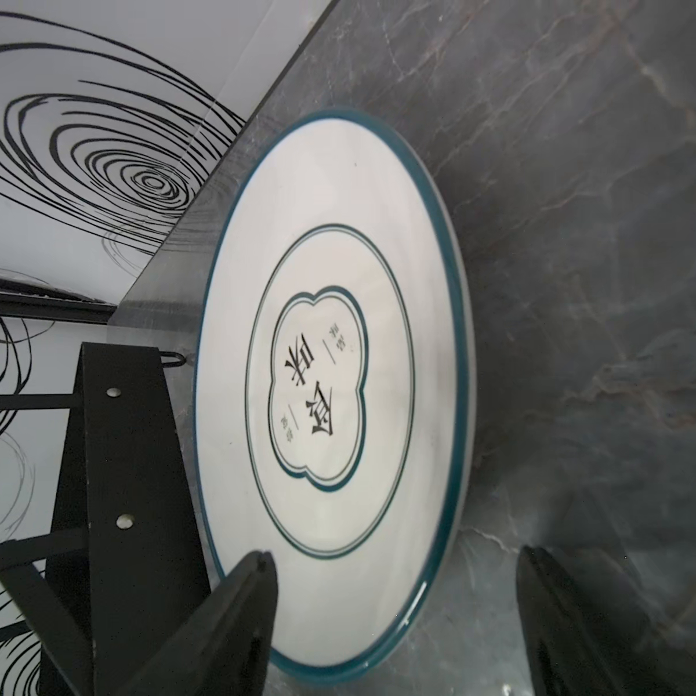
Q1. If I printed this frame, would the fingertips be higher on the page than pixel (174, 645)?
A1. Yes

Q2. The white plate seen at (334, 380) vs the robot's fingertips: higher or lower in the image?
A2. Higher

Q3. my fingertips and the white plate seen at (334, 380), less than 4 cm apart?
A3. No

